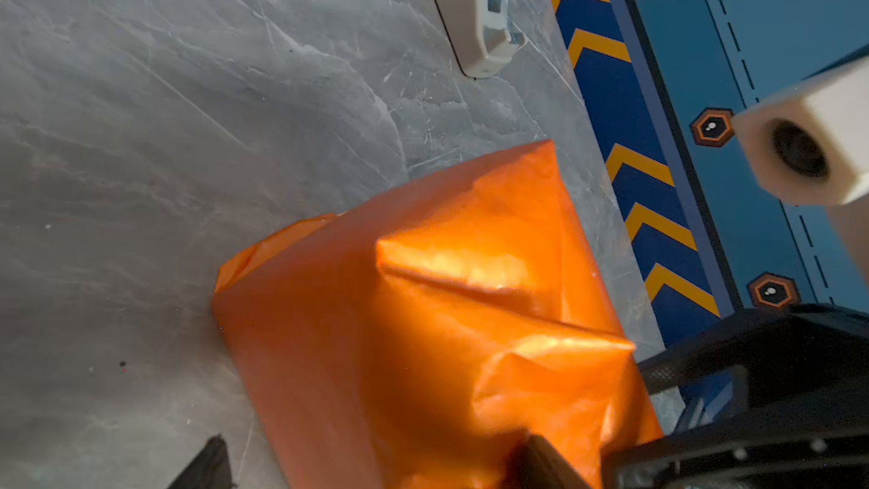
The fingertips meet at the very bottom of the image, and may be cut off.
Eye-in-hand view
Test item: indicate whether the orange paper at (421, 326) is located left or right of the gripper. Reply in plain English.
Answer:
To line up with the orange paper at (421, 326), the gripper must shift right.
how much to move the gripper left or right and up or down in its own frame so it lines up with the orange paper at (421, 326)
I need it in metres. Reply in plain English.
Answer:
To line the gripper up with the orange paper at (421, 326) in its own frame, it should move 0.011 m to the right and 0.029 m up.
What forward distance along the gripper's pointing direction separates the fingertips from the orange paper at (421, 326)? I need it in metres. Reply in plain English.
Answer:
The approach depth from the fingertips to the orange paper at (421, 326) is about 0.010 m.
